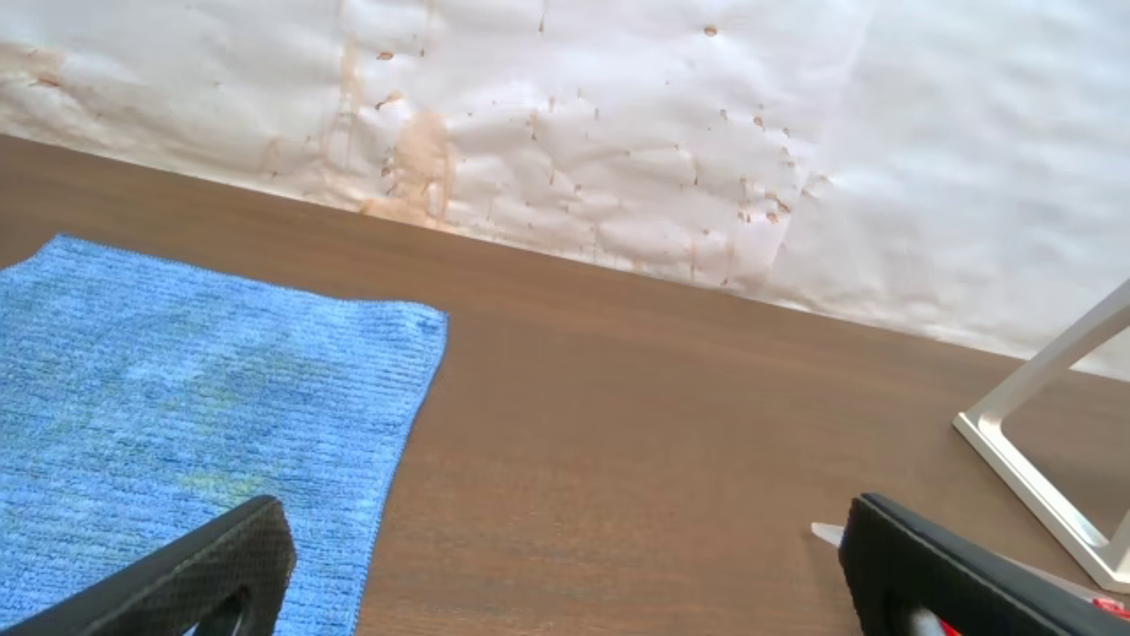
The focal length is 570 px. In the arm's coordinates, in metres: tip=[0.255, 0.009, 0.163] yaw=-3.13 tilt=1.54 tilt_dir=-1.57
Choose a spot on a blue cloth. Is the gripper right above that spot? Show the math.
Blue cloth: pixel (205, 387)
Where the gripper would land: below the picture
Error right in the picture ~ -0.179 m
Error up in the picture ~ 0.189 m
Picture right, in the arm's axes = (cos(yaw), sin(yaw)) = (cos(-3.13), sin(-3.13)) = (-1.000, -0.012)
Picture up, in the arm's axes = (-sin(yaw), cos(yaw)) = (0.012, -1.000)
Move = error right * picture right + error up * picture up = -0.179 * (-1.000, -0.012) + 0.189 * (0.012, -1.000) = (0.181, -0.187) m
Goal = tip + move = (0.255, 0.009) + (0.181, -0.187) = (0.436, -0.178) m
Distance to move = sqrt(0.181**2 + (-0.187)**2) = 0.260 m
Lined up (within 0.02 m)? 0.260 >= 0.02, so no
